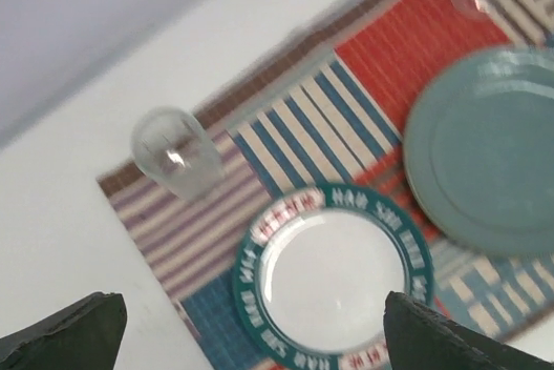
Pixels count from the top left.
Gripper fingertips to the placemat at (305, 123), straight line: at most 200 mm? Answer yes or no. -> no
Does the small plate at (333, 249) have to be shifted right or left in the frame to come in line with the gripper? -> left
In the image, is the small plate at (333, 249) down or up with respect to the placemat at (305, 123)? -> down
